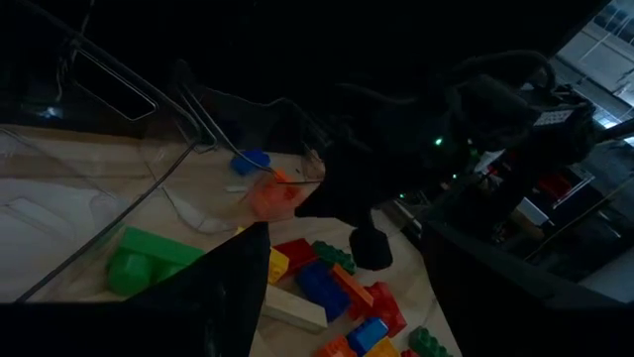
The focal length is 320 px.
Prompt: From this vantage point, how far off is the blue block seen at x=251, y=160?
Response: around 49.3 centimetres

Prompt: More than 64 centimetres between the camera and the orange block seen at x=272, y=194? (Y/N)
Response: N

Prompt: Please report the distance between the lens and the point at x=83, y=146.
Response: around 32.6 centimetres

